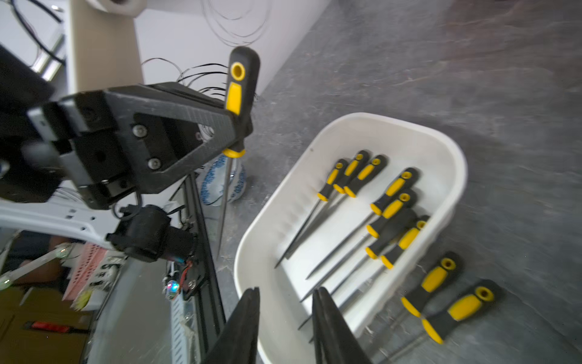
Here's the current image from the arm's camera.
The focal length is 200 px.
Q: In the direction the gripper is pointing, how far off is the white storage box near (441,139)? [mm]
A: 106 millimetres
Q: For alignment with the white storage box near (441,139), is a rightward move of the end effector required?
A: Yes
